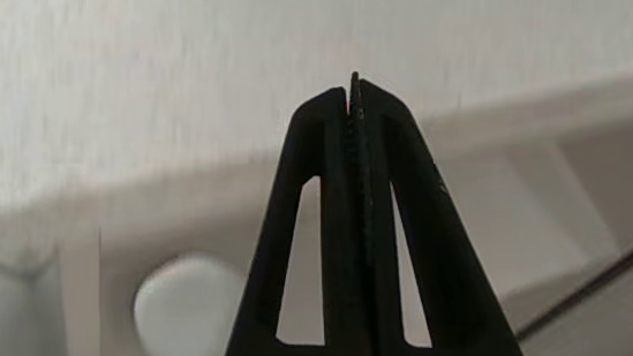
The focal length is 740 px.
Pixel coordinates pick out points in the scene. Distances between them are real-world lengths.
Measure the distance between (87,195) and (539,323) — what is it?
2.721ft

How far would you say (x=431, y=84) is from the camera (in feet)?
1.031

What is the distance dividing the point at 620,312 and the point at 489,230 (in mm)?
201

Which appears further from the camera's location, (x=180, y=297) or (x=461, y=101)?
(x=180, y=297)

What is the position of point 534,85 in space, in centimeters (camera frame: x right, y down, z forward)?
(9.7, -4.1, 33.2)

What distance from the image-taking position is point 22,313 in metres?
1.061

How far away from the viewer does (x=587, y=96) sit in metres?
0.354

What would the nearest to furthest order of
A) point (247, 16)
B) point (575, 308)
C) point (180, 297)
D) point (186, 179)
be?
1. point (186, 179)
2. point (247, 16)
3. point (180, 297)
4. point (575, 308)

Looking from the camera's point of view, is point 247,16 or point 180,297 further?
point 180,297

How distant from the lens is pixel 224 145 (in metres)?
0.269

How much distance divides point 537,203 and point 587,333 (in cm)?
20.6

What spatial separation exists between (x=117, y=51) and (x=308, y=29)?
0.079 metres

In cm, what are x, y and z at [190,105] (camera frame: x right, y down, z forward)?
(-4.7, -2.7, 27.5)

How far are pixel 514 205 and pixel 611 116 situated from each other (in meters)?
0.407

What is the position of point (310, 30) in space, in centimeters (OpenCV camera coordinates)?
(-0.2, -6.1, 30.7)

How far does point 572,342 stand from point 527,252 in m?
0.218

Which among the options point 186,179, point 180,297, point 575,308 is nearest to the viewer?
point 186,179

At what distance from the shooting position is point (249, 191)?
0.287 metres

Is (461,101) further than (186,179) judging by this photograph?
Yes

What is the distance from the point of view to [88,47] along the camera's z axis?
277 mm

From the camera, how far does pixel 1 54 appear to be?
10.48 inches

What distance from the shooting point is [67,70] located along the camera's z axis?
0.269 meters

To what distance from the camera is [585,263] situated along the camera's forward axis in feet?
2.560
